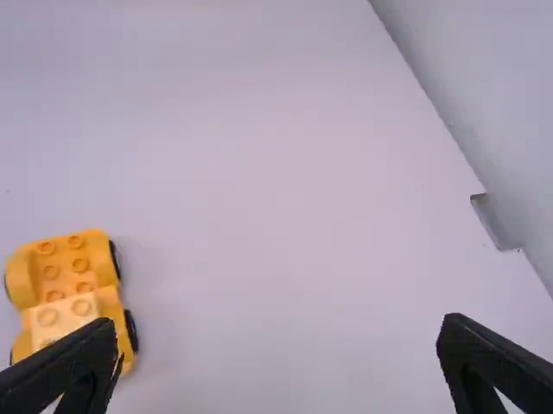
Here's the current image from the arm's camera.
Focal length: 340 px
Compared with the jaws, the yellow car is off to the left.
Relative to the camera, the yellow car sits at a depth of 0.20 m.
